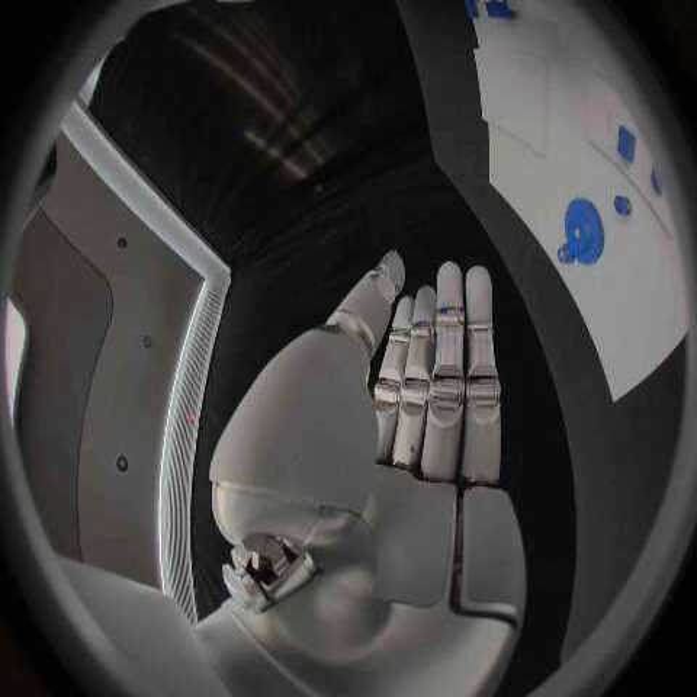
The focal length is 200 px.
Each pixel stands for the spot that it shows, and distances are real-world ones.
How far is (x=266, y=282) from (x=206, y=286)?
61.0 centimetres

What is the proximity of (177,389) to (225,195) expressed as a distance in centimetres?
113.5

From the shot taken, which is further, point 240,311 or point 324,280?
point 240,311

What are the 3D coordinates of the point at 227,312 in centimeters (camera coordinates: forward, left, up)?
(128.9, 91.5, 21.1)

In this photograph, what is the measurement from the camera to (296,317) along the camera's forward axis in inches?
34.37

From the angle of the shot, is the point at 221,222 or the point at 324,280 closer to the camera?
the point at 324,280

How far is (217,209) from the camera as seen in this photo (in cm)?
116.4

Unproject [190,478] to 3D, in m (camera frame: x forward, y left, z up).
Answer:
(0.900, 1.013, -0.665)

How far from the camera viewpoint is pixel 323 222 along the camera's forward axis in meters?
0.998

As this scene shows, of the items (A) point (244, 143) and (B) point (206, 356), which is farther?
(B) point (206, 356)

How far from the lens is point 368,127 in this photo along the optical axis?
2.725ft

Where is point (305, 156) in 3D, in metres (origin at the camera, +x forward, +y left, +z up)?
(1.000, 0.280, 0.973)

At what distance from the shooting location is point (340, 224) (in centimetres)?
91.7

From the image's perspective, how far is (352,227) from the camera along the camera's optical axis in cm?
86.6

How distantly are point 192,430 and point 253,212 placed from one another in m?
1.317

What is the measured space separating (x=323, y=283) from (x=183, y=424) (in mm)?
1137

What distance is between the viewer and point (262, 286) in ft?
3.665

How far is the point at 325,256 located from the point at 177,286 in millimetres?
1110

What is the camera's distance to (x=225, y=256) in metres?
1.515

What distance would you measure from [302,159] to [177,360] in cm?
133.0

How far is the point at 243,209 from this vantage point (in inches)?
48.10
